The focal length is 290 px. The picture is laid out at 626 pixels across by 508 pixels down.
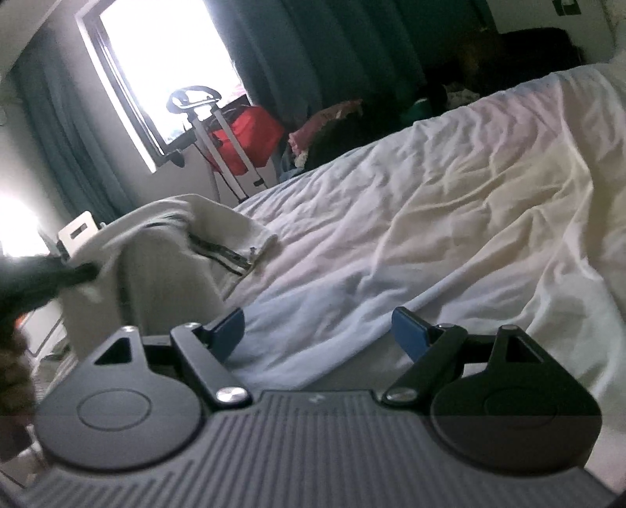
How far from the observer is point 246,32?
3.959ft

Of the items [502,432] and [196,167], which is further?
[196,167]

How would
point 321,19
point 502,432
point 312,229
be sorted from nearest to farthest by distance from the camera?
point 502,432 → point 312,229 → point 321,19

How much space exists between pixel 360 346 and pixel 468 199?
8.73 inches

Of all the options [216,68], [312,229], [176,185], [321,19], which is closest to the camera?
[312,229]

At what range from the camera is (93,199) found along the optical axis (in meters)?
1.514

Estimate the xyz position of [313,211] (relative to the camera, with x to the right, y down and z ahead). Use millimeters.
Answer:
(-8, -54, 472)

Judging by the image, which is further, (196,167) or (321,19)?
(196,167)

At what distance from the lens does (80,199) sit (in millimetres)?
1499

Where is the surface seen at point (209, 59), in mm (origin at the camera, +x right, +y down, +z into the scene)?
(-655, -1124, 1416)

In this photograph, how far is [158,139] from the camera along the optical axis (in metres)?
1.645

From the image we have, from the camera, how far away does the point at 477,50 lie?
1.127 m

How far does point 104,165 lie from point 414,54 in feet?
6.642

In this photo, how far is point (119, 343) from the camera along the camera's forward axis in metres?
0.072

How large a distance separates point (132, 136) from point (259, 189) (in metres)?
1.058

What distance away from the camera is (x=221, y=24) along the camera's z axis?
1170 millimetres

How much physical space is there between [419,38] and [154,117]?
172.5 cm

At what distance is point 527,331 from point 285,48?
5.235ft

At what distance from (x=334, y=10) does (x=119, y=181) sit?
1.710 metres

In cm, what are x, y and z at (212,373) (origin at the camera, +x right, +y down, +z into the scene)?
(-2.7, 3.3, 6.6)

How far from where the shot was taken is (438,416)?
47 mm

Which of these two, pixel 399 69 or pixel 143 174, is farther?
pixel 143 174

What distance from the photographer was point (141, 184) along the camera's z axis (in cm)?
165.5
